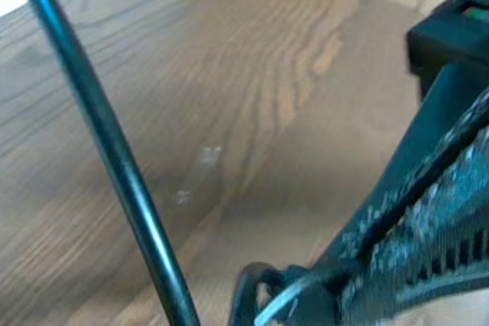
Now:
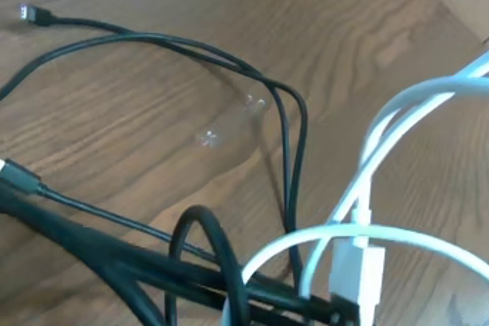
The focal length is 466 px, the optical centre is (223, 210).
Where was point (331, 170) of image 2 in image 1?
[296, 182]
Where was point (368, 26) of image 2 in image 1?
[297, 43]
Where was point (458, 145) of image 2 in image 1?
[412, 112]
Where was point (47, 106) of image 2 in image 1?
[47, 221]
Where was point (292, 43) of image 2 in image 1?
[232, 88]
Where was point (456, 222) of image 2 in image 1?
hidden
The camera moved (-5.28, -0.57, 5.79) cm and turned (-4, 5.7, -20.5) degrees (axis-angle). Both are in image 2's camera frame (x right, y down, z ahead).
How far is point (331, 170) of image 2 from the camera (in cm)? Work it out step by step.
In image 1: (296, 182)
Lens distortion: small
Corrected for the turn = (296, 182) rotated by (4, -5.7, 20.5) degrees = (261, 169)
Disparity in x = 261 - 331 = -70 px
Pixels from centre = 261 - 223 = 38 px
Depth = (focal length * move right - pixels from centre * move ahead) / disparity = (466 * (-5.28) - 38 * 5.79) / (-70) = (-2460.48 - 220.02) / (-70) = -2680.5 / (-70) = 38.3 cm
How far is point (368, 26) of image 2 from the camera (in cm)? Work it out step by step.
In image 1: (297, 43)
Lens distortion: small
Corrected for the turn = (297, 43) rotated by (4, -5.7, 20.5) degrees = (312, 38)
Disparity in x = 312 - 368 = -56 px
Pixels from centre = 312 - 223 = 89 px
Depth = (focal length * move right - pixels from centre * move ahead) / disparity = (466 * (-5.28) - 89 * 5.79) / (-56) = (-2460.48 - 515.31) / (-56) = -2975.79 / (-56) = 53.1 cm
